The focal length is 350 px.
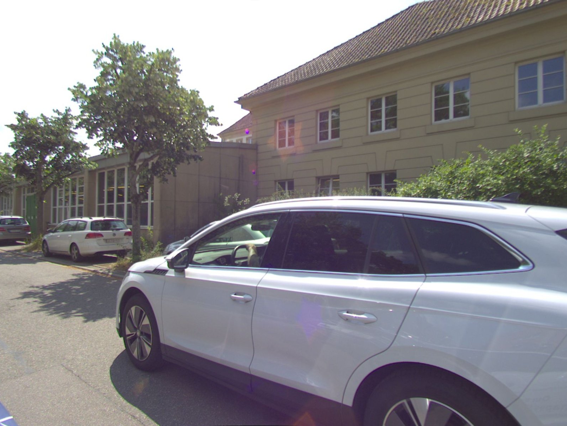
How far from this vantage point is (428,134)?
45.4 feet

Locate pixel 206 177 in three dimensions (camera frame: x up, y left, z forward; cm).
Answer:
(166, 370, 1664)

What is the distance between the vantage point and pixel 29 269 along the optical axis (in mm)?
9983

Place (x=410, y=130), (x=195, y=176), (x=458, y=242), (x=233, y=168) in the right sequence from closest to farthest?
1. (x=458, y=242)
2. (x=410, y=130)
3. (x=195, y=176)
4. (x=233, y=168)

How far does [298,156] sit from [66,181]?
1274 centimetres

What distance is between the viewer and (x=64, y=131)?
49.0 feet

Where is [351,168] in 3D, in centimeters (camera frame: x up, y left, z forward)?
(193, -297, 1580)

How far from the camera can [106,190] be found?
1907 centimetres

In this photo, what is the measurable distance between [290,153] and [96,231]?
1001 centimetres

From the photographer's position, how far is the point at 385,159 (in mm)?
14899

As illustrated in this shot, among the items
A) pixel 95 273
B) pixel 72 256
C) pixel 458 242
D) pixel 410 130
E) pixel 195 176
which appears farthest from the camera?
pixel 195 176

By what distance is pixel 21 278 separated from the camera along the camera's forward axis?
8530 millimetres

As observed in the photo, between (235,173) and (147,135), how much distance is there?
26.3ft

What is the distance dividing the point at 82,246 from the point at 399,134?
12.4 meters

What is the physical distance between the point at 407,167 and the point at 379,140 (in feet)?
5.43

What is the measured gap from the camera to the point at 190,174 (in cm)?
1590

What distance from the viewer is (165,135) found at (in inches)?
386

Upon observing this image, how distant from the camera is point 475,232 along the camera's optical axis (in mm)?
1821

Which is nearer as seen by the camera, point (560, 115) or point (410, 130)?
point (560, 115)

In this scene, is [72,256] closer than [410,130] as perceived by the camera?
Yes

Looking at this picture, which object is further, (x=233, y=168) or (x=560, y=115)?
(x=233, y=168)

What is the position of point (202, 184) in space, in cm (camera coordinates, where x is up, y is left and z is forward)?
(129, 384, 1641)

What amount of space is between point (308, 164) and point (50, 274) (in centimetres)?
1173
